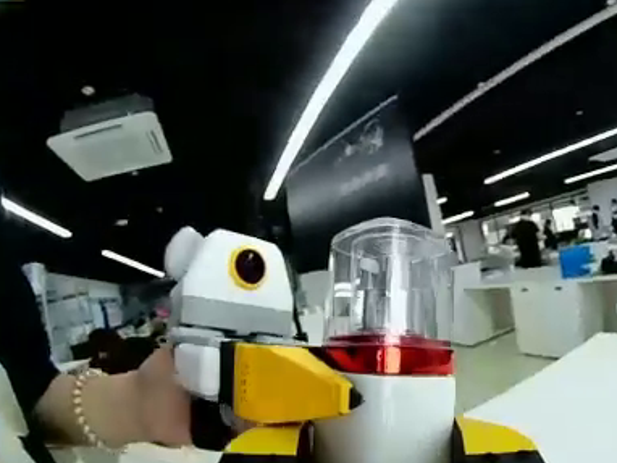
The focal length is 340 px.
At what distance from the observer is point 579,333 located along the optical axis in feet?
6.49

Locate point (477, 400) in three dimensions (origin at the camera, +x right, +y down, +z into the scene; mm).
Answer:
(1205, 1246, 2060)

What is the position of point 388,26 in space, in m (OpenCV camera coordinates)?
(0.509, -1.571, 2.206)

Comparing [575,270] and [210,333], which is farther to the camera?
[575,270]

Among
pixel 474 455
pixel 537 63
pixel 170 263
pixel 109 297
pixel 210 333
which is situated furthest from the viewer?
pixel 109 297

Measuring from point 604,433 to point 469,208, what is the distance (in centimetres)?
536.0

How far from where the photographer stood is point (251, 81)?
2510 millimetres

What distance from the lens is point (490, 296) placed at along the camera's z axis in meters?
3.52

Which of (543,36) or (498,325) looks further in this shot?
(498,325)

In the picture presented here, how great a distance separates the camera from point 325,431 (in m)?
0.09

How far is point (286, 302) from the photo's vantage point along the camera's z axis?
0.727 ft

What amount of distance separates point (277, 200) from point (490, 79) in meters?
3.26

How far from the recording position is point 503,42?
2225 mm

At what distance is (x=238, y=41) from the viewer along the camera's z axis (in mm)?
2036

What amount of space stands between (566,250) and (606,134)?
114.23 inches

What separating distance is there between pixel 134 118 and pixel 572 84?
4.17m

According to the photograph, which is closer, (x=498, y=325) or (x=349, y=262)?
(x=349, y=262)

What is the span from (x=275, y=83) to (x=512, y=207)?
14.475 feet

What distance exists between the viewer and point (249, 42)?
2077 millimetres

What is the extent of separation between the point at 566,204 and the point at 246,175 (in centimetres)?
511.9

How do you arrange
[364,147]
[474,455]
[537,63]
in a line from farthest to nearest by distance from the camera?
[537,63] → [364,147] → [474,455]

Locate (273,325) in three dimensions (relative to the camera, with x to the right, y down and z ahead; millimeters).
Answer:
(-23, 58, 211)

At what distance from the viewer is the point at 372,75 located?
9.149 feet
